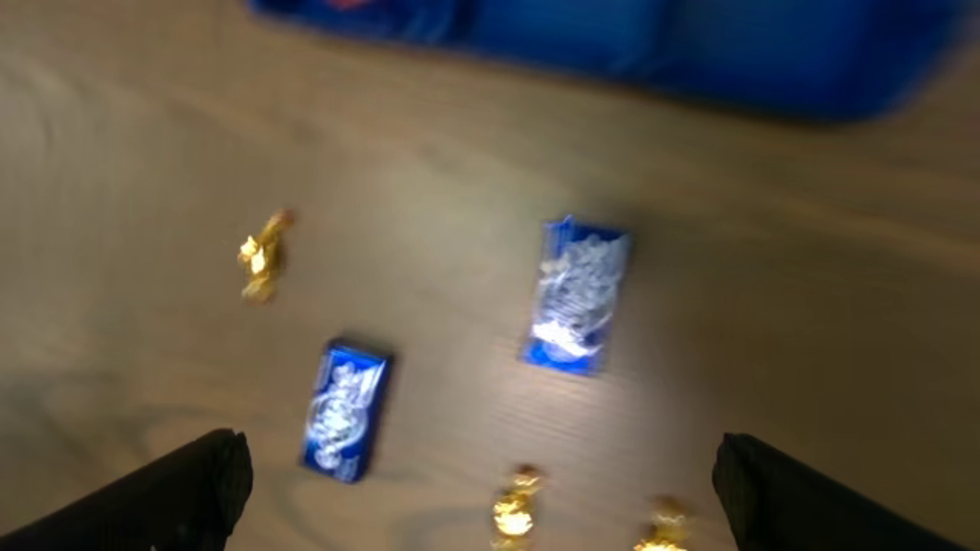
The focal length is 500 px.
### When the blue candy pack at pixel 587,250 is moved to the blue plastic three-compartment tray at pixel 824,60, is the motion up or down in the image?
up

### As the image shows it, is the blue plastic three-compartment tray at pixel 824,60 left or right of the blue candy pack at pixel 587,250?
right

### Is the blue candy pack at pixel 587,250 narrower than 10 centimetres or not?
yes

